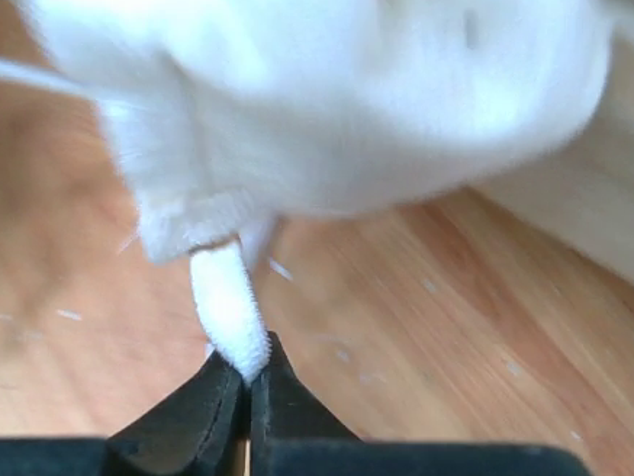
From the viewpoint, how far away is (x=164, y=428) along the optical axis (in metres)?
0.080

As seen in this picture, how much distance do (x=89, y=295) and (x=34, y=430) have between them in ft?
0.167

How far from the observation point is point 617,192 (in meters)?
0.110

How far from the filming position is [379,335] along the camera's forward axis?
0.201 m

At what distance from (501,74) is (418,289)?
5.06 inches

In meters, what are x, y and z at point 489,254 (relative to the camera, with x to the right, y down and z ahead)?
(0.063, 0.006, 0.210)

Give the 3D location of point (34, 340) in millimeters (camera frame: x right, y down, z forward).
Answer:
(-103, 37, 196)

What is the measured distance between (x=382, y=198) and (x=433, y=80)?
25 mm

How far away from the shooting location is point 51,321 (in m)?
0.198

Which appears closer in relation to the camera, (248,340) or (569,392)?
(248,340)

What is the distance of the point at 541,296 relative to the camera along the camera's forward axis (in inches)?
8.13

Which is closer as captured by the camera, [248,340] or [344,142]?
[344,142]

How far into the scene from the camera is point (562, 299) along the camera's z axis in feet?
0.677

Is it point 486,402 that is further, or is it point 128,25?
point 486,402

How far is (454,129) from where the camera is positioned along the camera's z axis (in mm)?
87

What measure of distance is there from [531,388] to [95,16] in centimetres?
17.8

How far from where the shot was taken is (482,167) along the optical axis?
9.4cm

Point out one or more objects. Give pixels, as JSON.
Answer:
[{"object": "corner tie", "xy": [228, 306]}]
